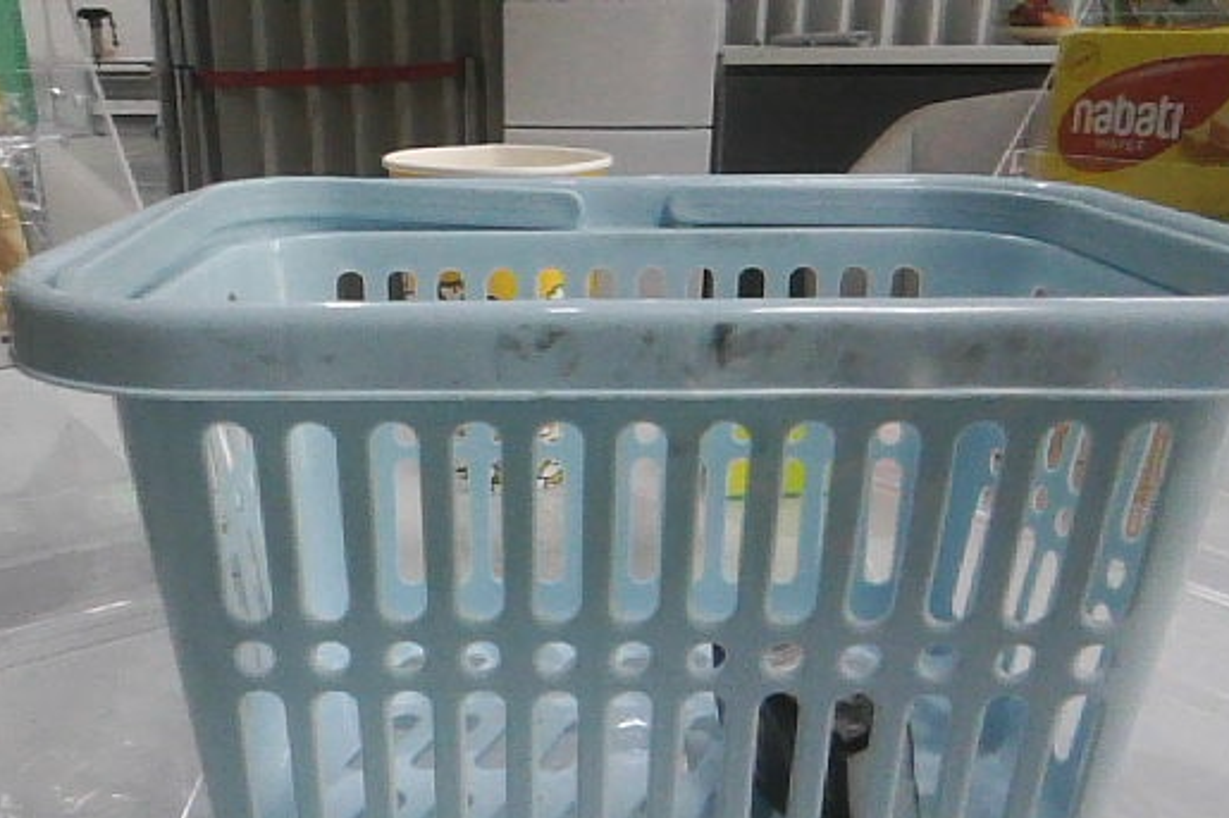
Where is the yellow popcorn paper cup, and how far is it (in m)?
(473, 158), 0.677 m
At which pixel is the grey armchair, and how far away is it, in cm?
(1001, 134), 165.7 cm
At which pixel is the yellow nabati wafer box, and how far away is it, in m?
(1194, 122), 0.591 m
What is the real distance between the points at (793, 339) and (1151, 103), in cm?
49.2
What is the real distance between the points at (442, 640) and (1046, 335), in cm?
15.4
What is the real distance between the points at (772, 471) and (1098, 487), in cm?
7.7
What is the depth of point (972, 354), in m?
0.241
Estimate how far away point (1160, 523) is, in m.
0.280
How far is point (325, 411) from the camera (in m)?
0.267
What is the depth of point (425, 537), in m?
0.282
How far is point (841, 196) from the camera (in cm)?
44.0
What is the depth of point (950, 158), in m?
1.636
